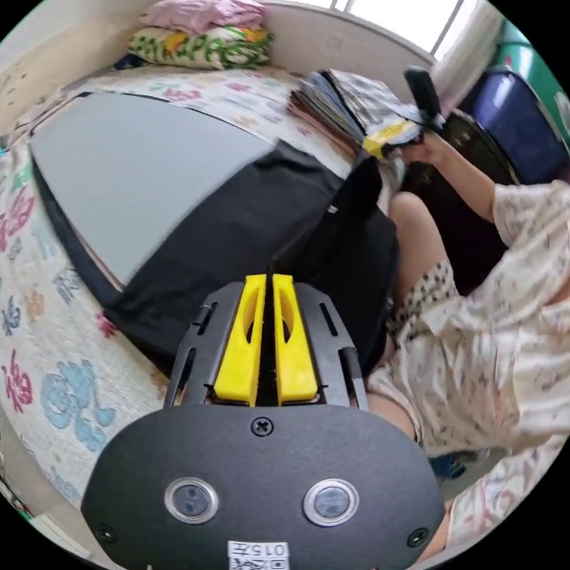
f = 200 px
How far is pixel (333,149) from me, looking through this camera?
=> It's 0.689 m away.
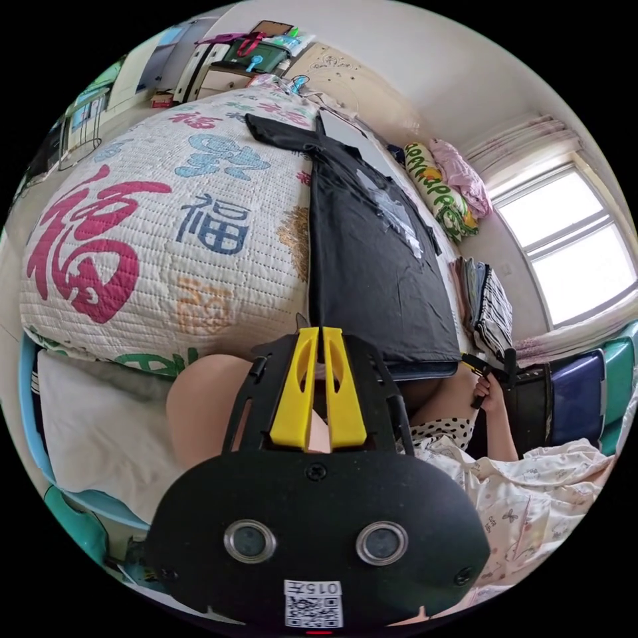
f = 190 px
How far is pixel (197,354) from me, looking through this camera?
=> It's 0.253 m away.
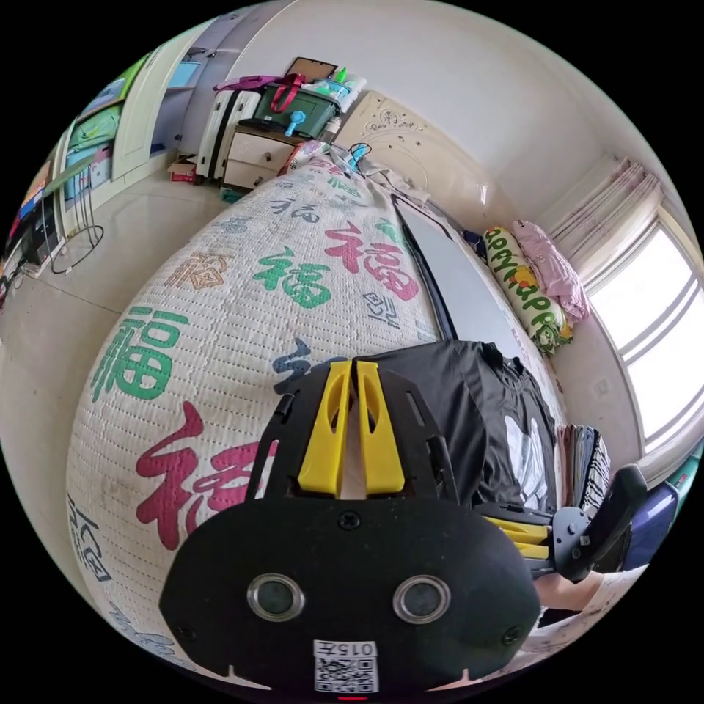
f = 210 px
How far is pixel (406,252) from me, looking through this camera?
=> It's 0.588 m away.
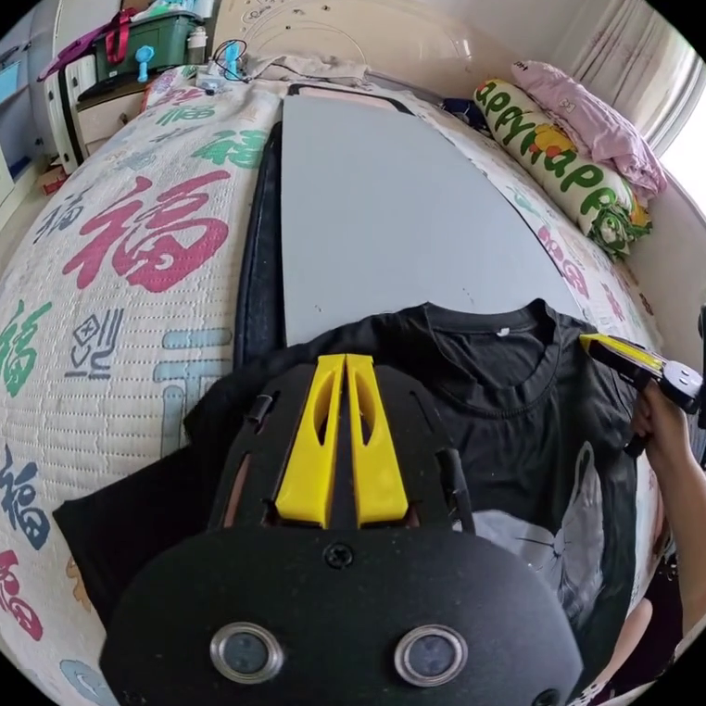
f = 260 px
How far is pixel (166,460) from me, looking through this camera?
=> It's 0.175 m away.
